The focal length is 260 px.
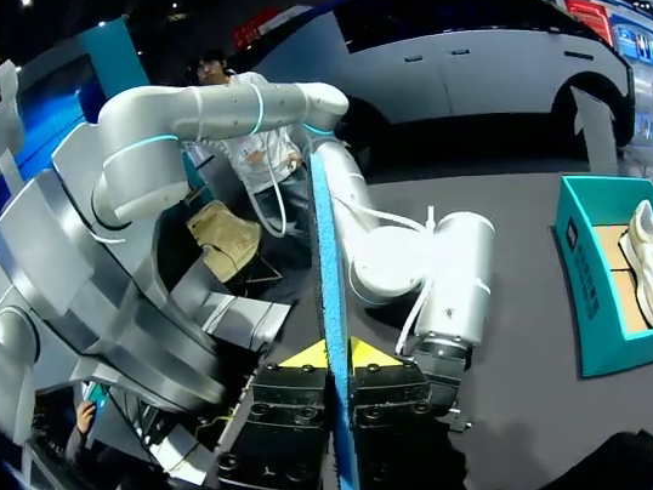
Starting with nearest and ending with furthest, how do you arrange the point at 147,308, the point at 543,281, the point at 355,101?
the point at 543,281, the point at 147,308, the point at 355,101

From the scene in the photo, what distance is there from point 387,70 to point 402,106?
0.376 metres

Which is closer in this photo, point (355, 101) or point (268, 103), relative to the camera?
point (268, 103)

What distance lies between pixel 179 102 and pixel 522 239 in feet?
2.284

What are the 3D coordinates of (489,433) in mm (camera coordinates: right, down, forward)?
(231, 274, 238)

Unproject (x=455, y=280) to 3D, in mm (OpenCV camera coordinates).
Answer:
(164, 46, 297)

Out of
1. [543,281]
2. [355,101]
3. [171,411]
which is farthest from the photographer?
[355,101]

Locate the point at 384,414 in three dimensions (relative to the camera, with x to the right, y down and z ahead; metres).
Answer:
(0.018, 0.054, 0.068)

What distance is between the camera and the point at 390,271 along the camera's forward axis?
33.0cm

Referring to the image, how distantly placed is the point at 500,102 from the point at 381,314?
7.556 feet

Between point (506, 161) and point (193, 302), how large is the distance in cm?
248.4

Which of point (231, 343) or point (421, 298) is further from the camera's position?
point (231, 343)

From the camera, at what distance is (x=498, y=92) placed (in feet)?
5.166

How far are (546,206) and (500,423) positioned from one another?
1.784 feet

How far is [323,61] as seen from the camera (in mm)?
2047

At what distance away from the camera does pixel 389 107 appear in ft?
7.121

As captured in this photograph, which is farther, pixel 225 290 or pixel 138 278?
pixel 225 290

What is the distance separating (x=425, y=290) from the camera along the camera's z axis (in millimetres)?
322

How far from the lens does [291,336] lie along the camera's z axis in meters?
0.536

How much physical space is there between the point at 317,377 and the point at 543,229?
2.059 feet

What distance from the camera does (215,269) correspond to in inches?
66.09

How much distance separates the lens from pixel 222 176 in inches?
130.07

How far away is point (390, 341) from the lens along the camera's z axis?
0.436 metres
